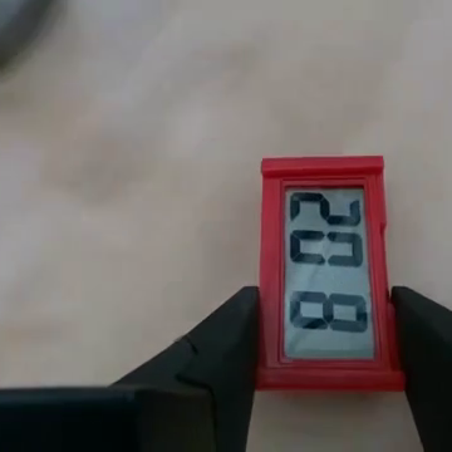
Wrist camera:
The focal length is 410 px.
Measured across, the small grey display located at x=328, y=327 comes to 19 mm.
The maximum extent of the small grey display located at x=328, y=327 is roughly 40 mm.
